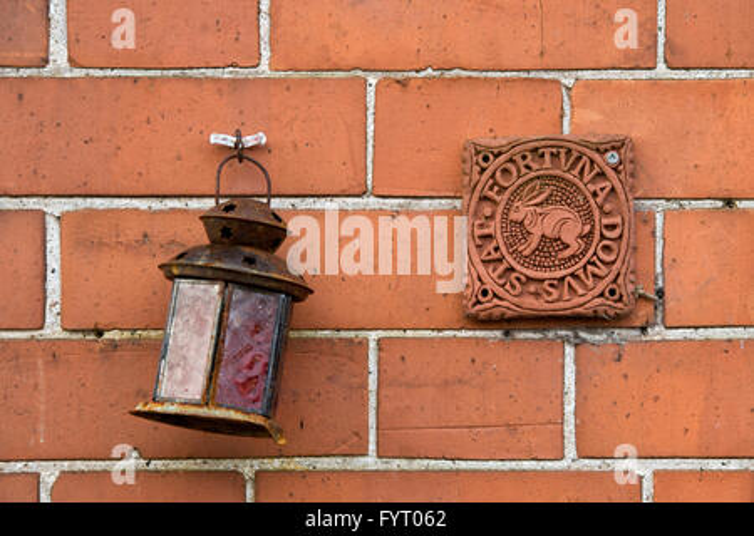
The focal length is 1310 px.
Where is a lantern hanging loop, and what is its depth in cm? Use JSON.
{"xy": [242, 158], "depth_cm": 76.6}
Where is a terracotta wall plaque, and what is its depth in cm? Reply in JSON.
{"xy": [548, 226], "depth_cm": 76.5}
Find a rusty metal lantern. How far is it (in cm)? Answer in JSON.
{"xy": [228, 319], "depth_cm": 70.0}
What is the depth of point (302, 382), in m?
0.769
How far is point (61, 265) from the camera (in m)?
0.769
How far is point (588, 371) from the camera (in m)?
0.769
